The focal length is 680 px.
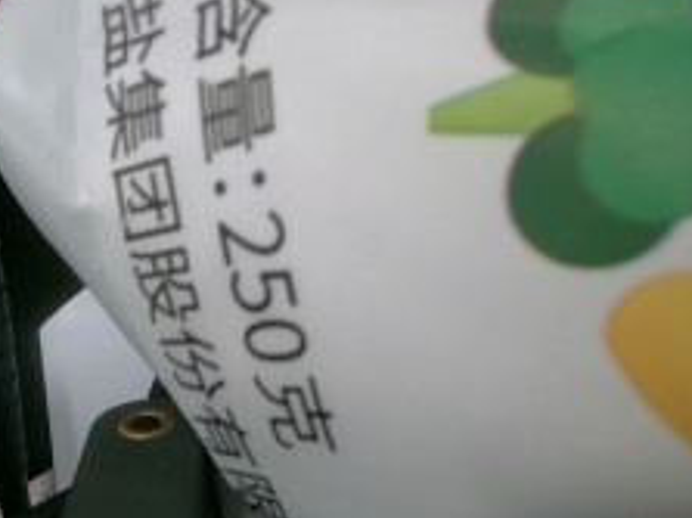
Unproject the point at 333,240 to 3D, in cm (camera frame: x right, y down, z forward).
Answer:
(-0.1, -0.1, 5.2)

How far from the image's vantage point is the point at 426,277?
5.1 cm

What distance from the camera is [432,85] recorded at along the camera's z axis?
0.050m

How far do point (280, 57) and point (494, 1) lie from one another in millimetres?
16

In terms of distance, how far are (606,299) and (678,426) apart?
0.010 m

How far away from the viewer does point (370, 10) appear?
51 mm

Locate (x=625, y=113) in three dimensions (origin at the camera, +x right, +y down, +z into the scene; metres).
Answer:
(0.018, -0.009, 0.045)

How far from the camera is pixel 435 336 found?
5.1cm

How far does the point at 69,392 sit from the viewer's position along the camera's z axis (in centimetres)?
33.6

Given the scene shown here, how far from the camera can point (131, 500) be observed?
0.238ft

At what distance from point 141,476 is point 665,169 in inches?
2.47

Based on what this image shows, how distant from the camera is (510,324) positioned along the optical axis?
0.162 feet

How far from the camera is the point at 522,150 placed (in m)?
0.048

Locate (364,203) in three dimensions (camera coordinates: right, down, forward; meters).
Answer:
(0.001, -0.004, 0.051)

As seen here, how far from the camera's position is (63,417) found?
0.324 m

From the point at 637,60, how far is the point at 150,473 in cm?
6.5
